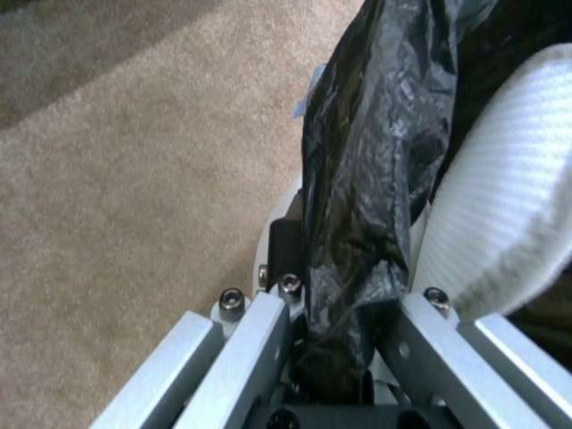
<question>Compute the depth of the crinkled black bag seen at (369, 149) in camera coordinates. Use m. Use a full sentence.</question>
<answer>The camera depth at the crinkled black bag seen at (369, 149) is 0.081 m.</answer>
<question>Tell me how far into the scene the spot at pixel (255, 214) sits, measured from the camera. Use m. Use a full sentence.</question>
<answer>The range from the camera to the spot at pixel (255, 214) is 0.455 m.</answer>
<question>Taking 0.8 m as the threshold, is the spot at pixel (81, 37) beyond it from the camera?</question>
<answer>No</answer>
